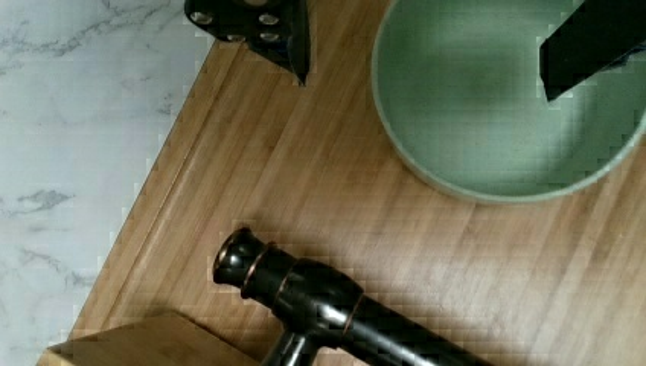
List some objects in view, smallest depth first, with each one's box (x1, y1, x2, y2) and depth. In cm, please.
black faucet: [213, 229, 491, 366], 17.2 cm
wooden block: [38, 316, 257, 366], 21.1 cm
green bowl: [372, 0, 646, 203], 24.9 cm

